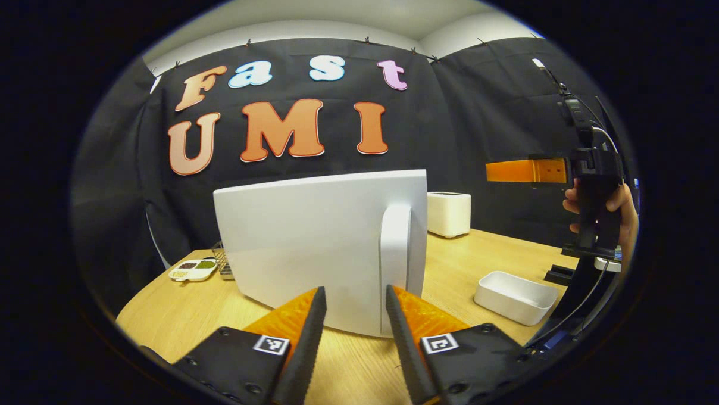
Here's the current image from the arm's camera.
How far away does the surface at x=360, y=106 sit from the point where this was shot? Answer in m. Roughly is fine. It's 0.81 m away.
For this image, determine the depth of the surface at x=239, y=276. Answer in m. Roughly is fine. Close to 0.28 m.
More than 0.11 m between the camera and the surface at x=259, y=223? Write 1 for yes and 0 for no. 1
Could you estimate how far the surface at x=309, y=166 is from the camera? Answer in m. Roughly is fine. Approximately 0.77 m.
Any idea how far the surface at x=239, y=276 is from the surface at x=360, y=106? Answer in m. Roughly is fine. ~0.89 m
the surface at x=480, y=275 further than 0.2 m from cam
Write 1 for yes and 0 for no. 1
